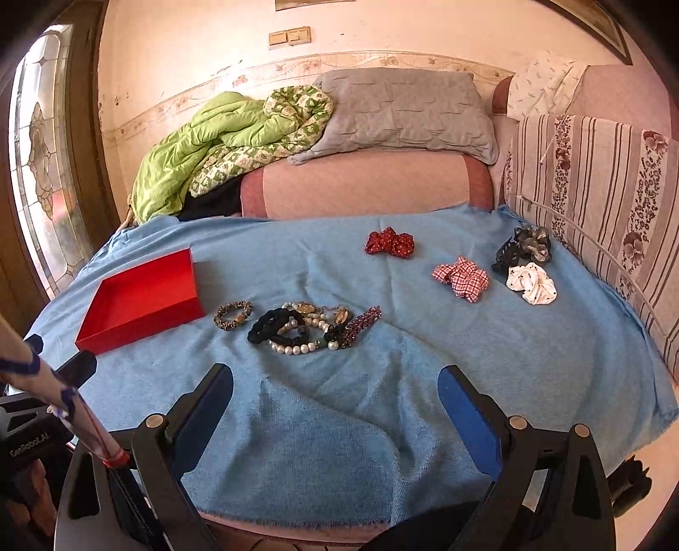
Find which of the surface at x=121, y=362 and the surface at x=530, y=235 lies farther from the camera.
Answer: the surface at x=530, y=235
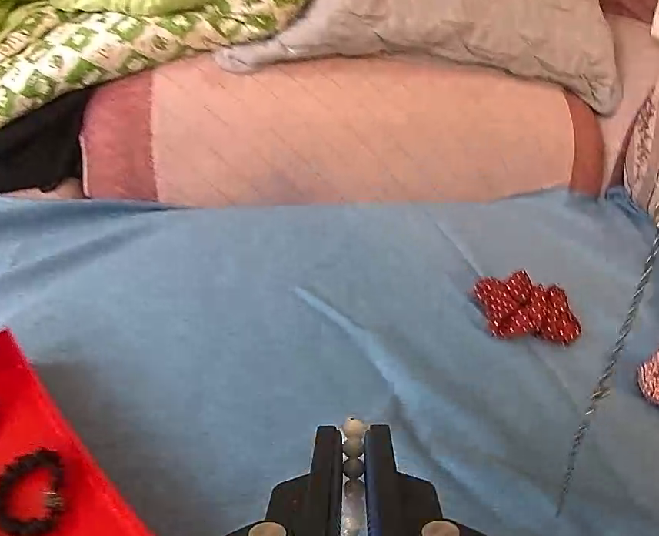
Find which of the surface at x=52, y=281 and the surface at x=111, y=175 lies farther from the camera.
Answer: the surface at x=111, y=175
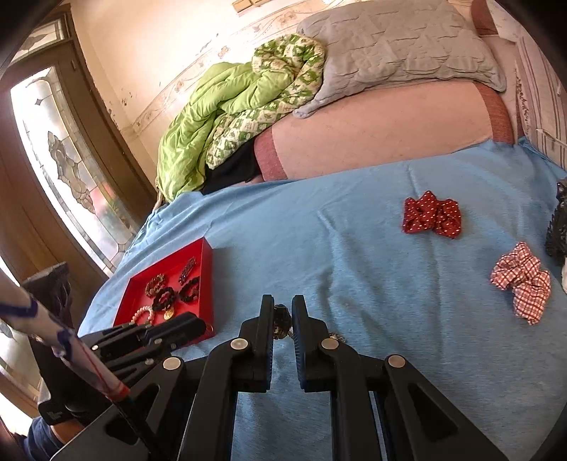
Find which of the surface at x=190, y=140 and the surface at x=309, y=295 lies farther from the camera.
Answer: the surface at x=190, y=140
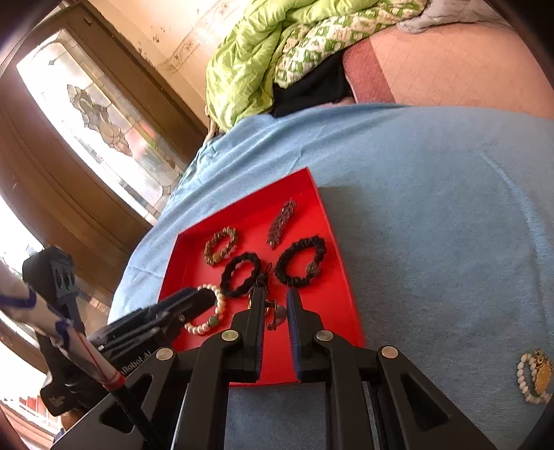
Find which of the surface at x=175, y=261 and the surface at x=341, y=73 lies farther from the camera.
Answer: the surface at x=341, y=73
